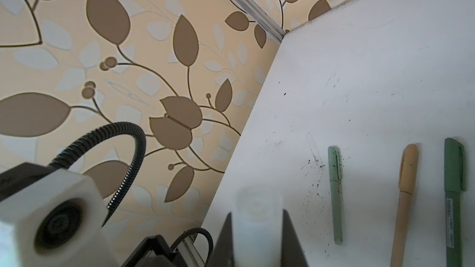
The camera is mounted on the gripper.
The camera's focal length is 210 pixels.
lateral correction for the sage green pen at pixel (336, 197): right
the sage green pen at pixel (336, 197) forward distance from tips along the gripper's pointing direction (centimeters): 16.8
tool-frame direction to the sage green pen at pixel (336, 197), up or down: down
